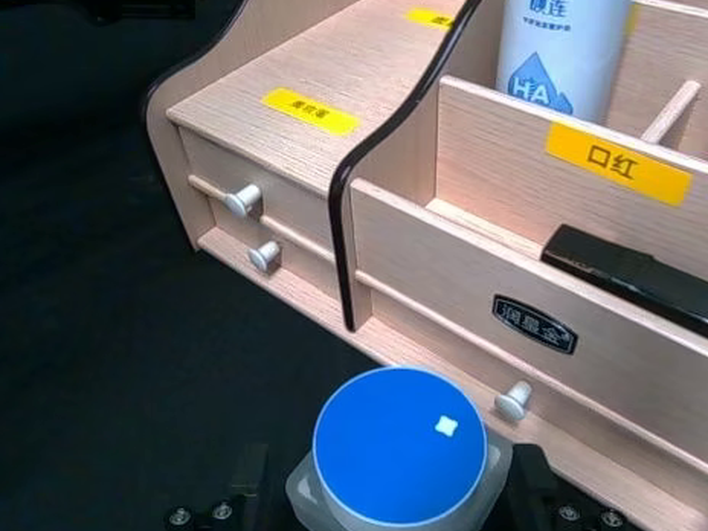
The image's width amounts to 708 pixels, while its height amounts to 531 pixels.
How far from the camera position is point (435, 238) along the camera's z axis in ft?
0.664

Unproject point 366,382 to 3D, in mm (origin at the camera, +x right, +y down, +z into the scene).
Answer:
(4, 39, 200)

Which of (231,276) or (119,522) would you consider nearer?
(119,522)

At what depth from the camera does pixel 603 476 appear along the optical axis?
0.220m

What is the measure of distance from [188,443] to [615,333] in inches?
6.73

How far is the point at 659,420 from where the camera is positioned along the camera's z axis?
18.4 centimetres

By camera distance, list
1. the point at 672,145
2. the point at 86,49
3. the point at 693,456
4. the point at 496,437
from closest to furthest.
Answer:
the point at 693,456 → the point at 496,437 → the point at 672,145 → the point at 86,49

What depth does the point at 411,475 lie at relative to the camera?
6.91 inches

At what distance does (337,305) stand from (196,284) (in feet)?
0.255

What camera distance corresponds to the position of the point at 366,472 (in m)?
0.177

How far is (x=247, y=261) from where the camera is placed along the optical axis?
312 millimetres

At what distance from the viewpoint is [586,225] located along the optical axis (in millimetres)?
226

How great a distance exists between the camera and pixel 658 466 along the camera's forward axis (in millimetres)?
205

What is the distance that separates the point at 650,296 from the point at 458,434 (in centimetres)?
8.3

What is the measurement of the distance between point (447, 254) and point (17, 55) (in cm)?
47.7

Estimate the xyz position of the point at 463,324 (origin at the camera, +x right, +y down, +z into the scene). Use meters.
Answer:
(0.040, 0.022, 0.223)

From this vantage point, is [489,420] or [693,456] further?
[489,420]

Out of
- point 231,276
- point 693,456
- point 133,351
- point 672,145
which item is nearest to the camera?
point 693,456

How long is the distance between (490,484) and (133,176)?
291mm

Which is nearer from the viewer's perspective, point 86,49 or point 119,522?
point 119,522

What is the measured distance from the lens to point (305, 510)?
19.6cm

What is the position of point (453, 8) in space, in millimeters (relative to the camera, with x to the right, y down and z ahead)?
(54, -140, 326)

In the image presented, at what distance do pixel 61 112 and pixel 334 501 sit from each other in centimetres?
38.5
